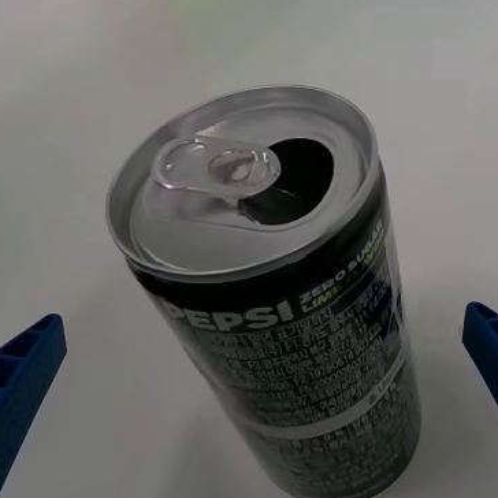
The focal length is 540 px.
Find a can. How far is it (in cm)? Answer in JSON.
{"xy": [274, 245], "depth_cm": 8.7}
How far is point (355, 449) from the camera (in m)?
0.12
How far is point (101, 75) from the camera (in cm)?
39.6
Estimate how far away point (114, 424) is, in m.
0.18
